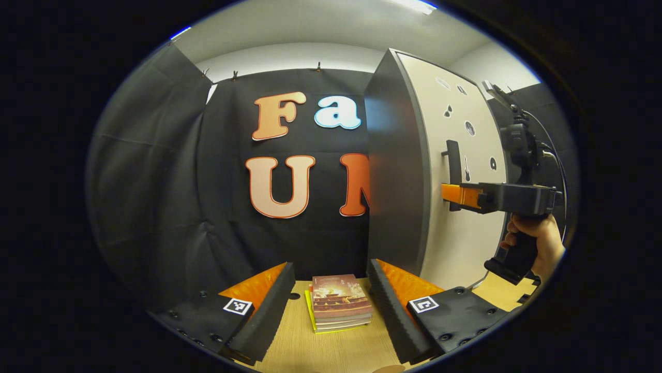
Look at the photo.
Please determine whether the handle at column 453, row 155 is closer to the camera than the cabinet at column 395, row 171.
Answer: Yes.
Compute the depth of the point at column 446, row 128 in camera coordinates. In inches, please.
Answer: Around 10.4 inches.
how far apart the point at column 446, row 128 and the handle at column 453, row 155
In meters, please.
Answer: Around 0.093 meters.
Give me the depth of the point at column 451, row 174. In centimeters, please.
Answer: Around 23.0 centimeters.
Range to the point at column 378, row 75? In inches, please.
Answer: Around 16.1 inches.
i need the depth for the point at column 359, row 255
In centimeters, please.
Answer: Around 74.5 centimeters.
